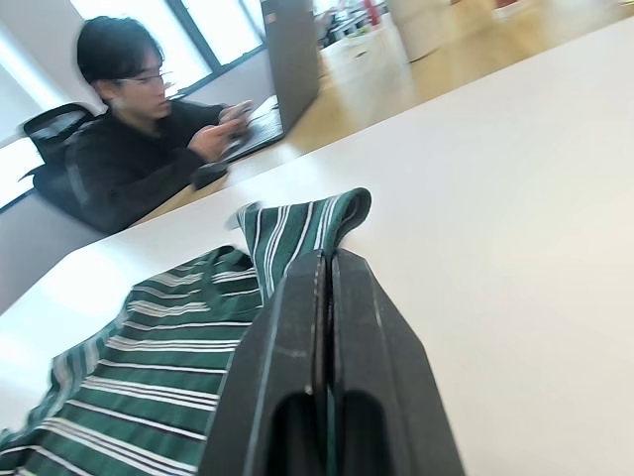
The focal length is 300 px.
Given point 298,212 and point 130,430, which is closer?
point 298,212

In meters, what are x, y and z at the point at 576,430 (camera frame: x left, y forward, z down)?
(-0.083, 0.096, 0.058)

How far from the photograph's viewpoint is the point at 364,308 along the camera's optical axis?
0.07 m

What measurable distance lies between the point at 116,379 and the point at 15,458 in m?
0.10

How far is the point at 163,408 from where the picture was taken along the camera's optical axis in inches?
7.69

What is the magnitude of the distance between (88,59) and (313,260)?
982 millimetres

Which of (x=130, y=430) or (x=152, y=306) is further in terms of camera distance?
(x=152, y=306)

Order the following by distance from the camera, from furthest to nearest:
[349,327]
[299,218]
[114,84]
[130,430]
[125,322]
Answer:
1. [114,84]
2. [125,322]
3. [130,430]
4. [299,218]
5. [349,327]

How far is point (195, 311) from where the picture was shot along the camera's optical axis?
10.04 inches

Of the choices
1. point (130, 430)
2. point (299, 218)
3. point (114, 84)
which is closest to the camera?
point (299, 218)

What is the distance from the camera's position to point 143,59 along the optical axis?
29.38 inches

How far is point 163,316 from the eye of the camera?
0.28m

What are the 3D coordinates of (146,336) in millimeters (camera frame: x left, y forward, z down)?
(155, 266, 75)

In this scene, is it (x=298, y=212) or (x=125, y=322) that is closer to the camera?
(x=298, y=212)

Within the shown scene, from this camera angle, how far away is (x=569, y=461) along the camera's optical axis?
91 millimetres

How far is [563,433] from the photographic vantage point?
9.7 centimetres

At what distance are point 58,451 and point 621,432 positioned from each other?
323mm

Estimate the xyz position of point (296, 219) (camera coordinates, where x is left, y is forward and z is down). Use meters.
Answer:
(0.010, 0.129, -0.014)

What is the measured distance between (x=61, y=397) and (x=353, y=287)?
0.33 metres

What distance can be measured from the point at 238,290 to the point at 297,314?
0.19 m

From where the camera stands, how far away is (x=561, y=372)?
0.360ft

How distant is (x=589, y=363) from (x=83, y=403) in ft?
1.08

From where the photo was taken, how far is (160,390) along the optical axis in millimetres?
208
